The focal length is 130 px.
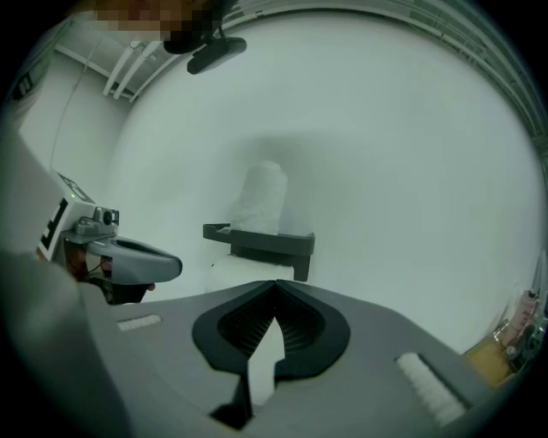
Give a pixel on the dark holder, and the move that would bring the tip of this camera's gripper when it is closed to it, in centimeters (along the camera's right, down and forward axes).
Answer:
[266, 242], offset (-0.4, -2.3, 4.8)

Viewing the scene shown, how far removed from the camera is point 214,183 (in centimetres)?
28.3

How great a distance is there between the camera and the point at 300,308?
73 millimetres

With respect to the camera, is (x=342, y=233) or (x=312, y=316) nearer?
(x=312, y=316)

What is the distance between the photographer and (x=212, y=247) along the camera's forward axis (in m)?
0.281

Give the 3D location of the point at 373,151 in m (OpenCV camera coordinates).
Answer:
(0.187, -0.125, 0.195)

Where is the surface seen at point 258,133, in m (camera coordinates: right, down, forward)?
(-0.038, -0.187, 0.257)

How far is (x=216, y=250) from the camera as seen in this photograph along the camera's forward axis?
279 millimetres

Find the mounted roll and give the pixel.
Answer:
[244,273]

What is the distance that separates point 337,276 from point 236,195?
25.6 cm

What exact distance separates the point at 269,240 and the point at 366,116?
31.4cm

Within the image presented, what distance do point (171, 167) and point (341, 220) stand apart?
0.499 meters

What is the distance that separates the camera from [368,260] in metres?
0.197

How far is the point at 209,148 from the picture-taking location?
293 millimetres

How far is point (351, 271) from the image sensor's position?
0.205 metres

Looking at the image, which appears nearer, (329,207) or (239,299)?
(239,299)

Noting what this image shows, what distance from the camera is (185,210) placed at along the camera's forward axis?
307 millimetres

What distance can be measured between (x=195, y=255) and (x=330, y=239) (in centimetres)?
31.8

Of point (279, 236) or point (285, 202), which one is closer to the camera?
point (279, 236)
